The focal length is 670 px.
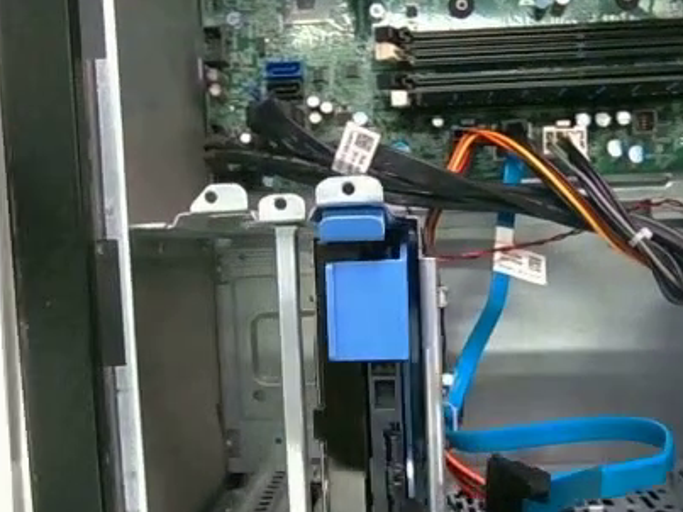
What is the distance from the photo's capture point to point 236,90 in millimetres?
323

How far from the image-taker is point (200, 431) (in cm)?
29.1

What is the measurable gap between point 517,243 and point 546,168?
3.2 centimetres

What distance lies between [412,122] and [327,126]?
40 millimetres

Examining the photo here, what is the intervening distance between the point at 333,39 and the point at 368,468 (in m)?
0.21

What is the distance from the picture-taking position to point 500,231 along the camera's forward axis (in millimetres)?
270

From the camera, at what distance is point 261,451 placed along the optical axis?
336 mm

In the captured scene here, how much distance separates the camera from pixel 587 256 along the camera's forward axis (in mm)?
328

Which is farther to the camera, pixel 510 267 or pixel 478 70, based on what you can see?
pixel 478 70

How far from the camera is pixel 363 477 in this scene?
18.3 centimetres

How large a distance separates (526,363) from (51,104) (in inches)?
9.75

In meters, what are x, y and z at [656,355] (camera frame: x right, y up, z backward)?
(0.157, -0.049, -0.323)

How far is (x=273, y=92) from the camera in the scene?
0.32 metres

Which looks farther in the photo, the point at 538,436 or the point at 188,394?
the point at 188,394

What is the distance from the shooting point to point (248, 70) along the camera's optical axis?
0.32m

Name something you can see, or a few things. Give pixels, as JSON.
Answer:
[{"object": "blue cable", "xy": [555, 431]}]

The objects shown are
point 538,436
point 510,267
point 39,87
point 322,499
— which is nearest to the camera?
point 39,87

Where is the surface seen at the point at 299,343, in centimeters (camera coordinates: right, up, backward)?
(-1.1, -2.4, -18.2)
